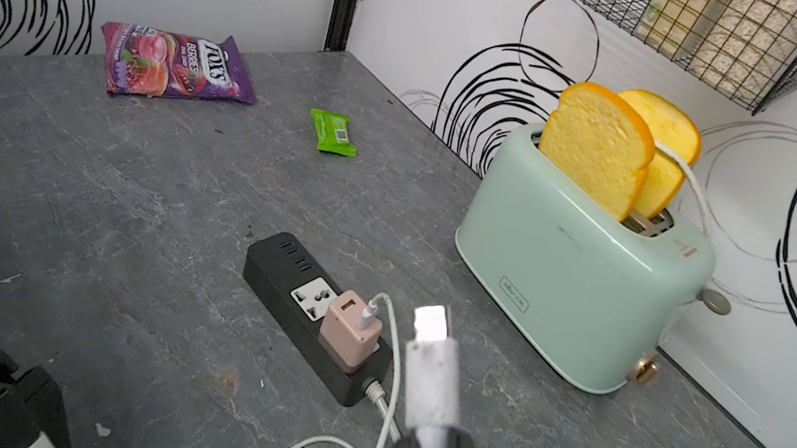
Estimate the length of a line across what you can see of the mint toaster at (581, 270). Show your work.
Real span: about 21.6 cm
Endpoints: (474, 198), (666, 327)
Span in pixels = sqrt((666 - 474)^2 + (327 - 198)^2) = 231 px
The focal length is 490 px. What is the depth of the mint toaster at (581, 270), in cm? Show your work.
Distance = focal length * real span / span in pixels = 490 * 21.6 / 231 = 45.8 cm
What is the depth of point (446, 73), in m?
0.798
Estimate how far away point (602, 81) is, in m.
0.622
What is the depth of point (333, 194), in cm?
59.2
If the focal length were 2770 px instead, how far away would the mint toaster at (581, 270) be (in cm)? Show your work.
Distance = focal length * real span / span in pixels = 2770 * 21.6 / 231 = 259.0 cm
